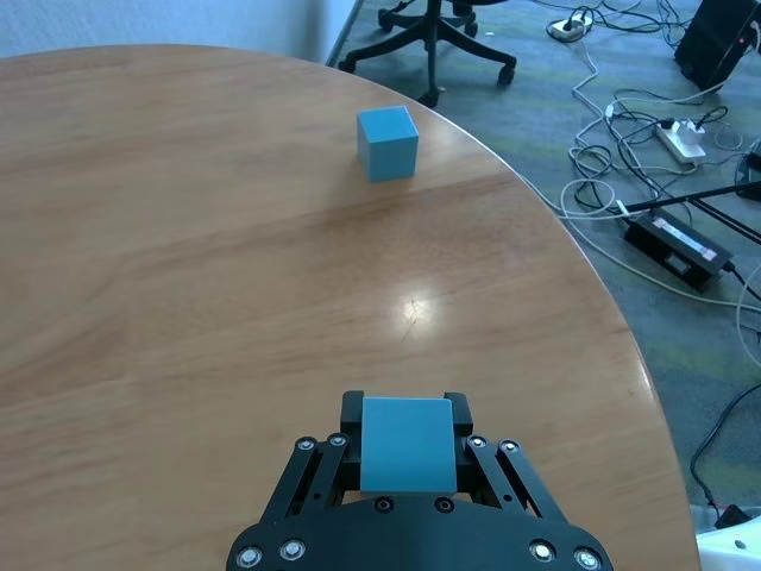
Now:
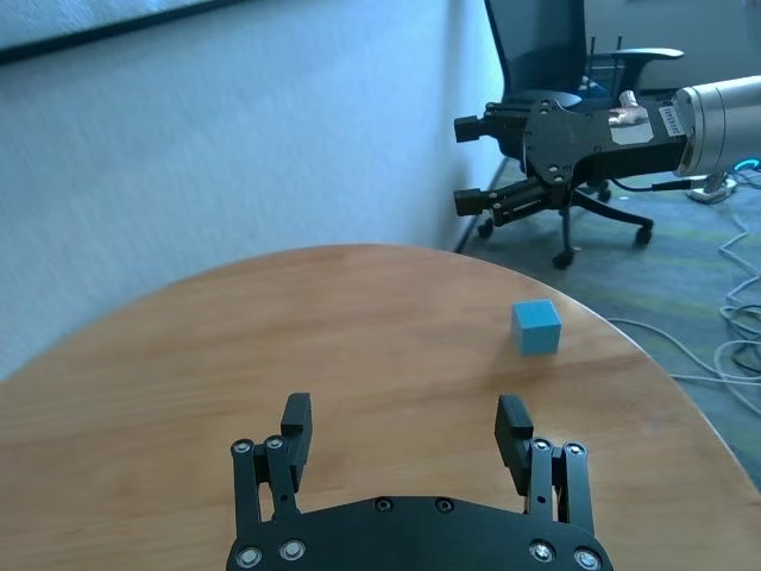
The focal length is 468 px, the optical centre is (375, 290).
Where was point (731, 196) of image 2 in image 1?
[587, 35]
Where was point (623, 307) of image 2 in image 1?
hidden
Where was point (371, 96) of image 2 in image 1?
out of view
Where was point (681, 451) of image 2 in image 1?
[549, 282]
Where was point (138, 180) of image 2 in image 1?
out of view
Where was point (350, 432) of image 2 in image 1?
[135, 299]
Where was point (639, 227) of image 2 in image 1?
[502, 66]
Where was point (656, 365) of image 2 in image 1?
[526, 186]
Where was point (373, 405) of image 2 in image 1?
[171, 259]
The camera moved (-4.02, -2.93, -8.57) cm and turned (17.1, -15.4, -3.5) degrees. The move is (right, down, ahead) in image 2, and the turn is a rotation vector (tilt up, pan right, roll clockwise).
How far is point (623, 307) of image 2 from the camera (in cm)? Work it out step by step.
Same point in image 1: hidden, so can't triangulate
Depth by eye ≈ 146.6 cm
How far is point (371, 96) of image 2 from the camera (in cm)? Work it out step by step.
Same point in image 1: out of view, so can't triangulate
Depth by eye ≈ 100.6 cm
